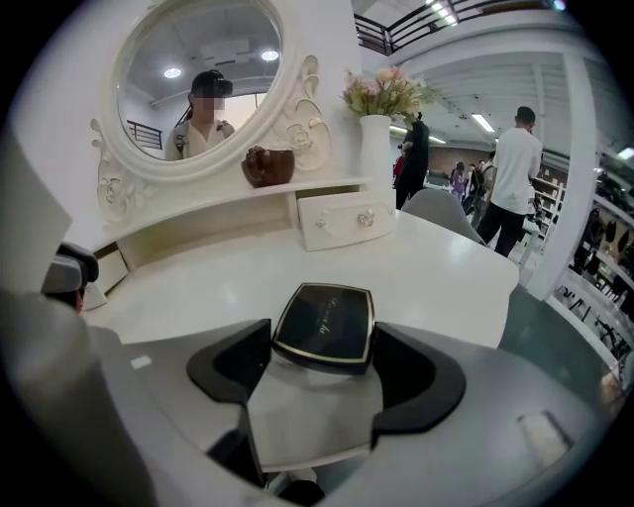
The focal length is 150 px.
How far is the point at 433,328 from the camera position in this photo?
10.0 centimetres

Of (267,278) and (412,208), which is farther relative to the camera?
(412,208)

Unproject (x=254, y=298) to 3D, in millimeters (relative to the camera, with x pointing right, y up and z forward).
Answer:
(-68, -50, 144)

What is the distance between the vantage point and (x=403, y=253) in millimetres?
193

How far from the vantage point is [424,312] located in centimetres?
11.4

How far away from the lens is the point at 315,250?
0.219 meters

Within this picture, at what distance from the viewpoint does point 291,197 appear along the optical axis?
27.4cm

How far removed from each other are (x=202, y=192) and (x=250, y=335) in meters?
0.373

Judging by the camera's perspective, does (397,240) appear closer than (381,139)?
Yes

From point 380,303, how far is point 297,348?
0.085 m

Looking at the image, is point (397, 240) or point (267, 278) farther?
point (397, 240)

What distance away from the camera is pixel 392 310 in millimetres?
121

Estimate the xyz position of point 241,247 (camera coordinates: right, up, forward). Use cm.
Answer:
(-14.2, 0.7, 25.3)

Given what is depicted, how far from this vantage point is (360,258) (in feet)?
0.630

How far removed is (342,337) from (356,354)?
16 millimetres

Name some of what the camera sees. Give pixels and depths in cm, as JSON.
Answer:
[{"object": "black compact", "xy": [325, 325], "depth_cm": 9.3}, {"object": "grey chair", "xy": [441, 213], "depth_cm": 63.6}]

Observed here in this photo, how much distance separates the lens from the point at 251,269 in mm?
190

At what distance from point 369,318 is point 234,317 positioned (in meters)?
0.121
